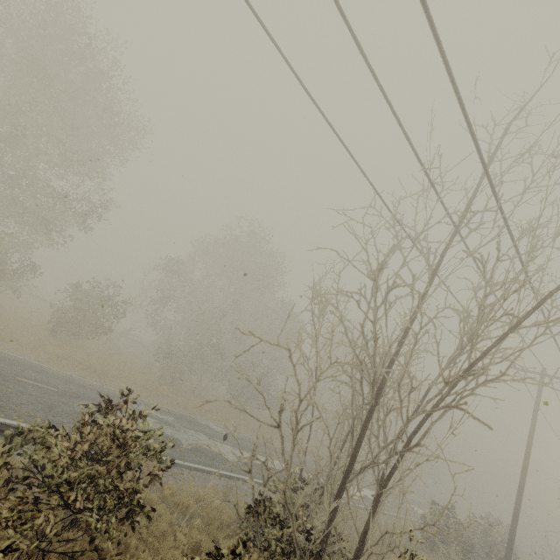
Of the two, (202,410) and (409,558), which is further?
(202,410)

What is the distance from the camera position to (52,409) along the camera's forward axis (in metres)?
10.5

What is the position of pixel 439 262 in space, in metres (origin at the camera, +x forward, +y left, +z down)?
(7.96, -4.54, -0.49)

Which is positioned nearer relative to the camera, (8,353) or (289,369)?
(8,353)

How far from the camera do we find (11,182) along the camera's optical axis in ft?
58.2

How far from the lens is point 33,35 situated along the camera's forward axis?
48.9 feet

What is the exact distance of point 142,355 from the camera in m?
33.7

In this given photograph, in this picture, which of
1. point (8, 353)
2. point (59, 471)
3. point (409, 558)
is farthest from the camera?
point (8, 353)

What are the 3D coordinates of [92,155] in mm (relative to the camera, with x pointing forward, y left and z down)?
(18062, 12108, -8043)

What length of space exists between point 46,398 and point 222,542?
28.2ft

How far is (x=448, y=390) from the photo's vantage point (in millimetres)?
5910

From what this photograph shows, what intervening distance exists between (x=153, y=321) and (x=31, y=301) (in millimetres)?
14504

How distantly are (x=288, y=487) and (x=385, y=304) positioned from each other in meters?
4.87

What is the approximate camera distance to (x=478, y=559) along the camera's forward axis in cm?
1906

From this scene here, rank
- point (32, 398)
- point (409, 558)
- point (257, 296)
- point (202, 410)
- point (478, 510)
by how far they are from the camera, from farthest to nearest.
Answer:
point (478, 510), point (257, 296), point (202, 410), point (32, 398), point (409, 558)

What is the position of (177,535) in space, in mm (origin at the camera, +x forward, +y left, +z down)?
(7547, 2771, 6875)

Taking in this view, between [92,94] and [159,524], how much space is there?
21121mm

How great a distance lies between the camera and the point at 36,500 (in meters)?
4.37

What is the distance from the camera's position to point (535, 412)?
1559cm

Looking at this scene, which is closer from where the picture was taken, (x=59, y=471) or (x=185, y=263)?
(x=59, y=471)

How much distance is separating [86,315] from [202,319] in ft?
29.8

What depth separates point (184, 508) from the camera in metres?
8.71

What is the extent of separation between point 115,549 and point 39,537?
1560mm
